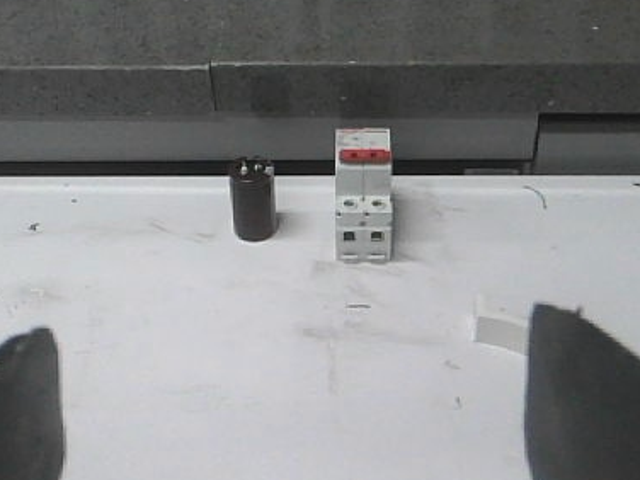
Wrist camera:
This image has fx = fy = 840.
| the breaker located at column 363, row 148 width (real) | 34 millimeters |
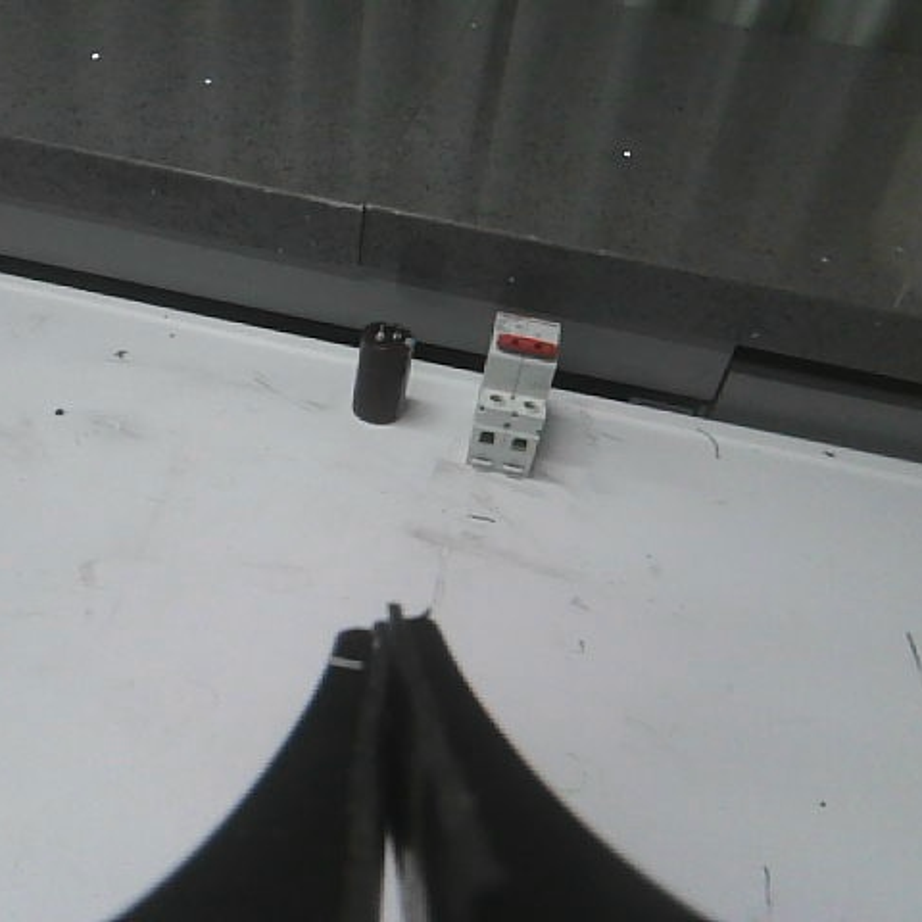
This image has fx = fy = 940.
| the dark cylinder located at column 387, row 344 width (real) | 29 millimeters |
